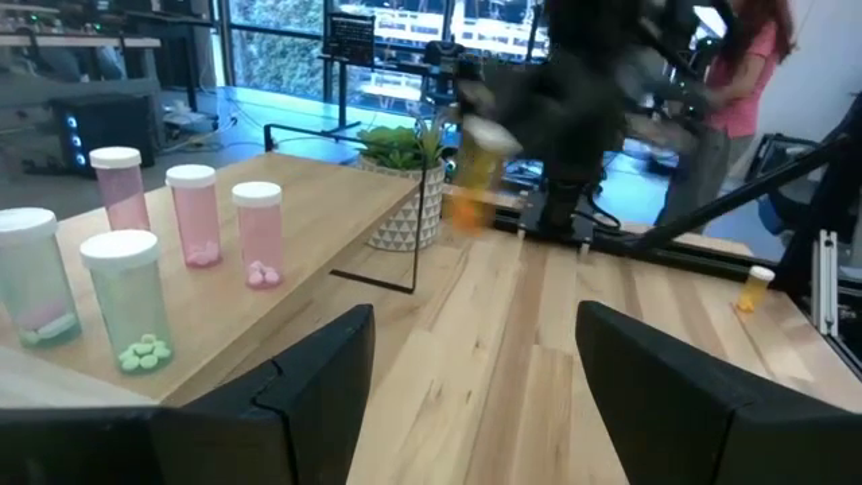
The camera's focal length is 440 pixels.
**Question:** The pink white-capped medicine bottle located at x=256, y=196 never gets reached by a sideways scan starting at the image centre if the scan goes which way, right or left?
1: left
2: right
**Answer:** 2

**Question:** If the two vertical halves of the frame changed places, would the white cap located at x=28, y=222 be found to the left of the centre line?
1: no
2: yes
**Answer:** 1

**Question:** Numbering them 1 and 2 from the left in this photo, which gets number 1, the pink white-capped medicine bottle located at x=256, y=196 or the white cap located at x=28, y=222?
1: the white cap
2: the pink white-capped medicine bottle
**Answer:** 1

